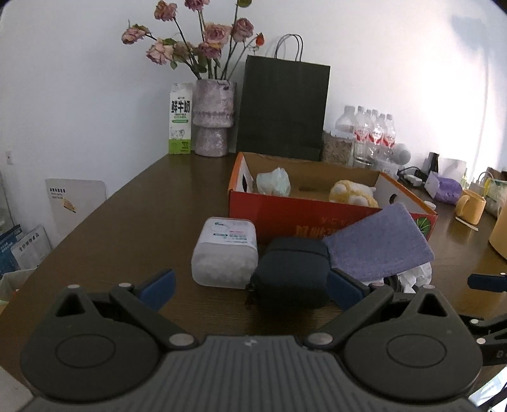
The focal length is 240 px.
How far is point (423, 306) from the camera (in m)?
0.07
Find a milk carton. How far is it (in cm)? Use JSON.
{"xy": [181, 119], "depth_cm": 68.5}
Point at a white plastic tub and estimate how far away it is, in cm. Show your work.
Location: (227, 252)
Edge pixels: (193, 250), (258, 255)
Apparent size = √((258 - 193)² + (255 - 250)²) = 65 px
Actual size ≈ 6.5 cm
Depth = focal length × actual size / apparent size = 240 × 6.5 / 65 = 24.0 cm
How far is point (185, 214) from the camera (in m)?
0.38
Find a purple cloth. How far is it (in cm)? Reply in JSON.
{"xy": [377, 244], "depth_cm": 25.6}
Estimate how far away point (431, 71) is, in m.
0.62
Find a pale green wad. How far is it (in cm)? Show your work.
Location: (274, 181)
Edge pixels: (255, 179), (290, 182)
Apparent size = √((290 - 255)² + (182 - 179)²) = 35 px
Actual size ≈ 6.4 cm
Depth = focal length × actual size / apparent size = 240 × 6.4 / 35 = 43.9 cm
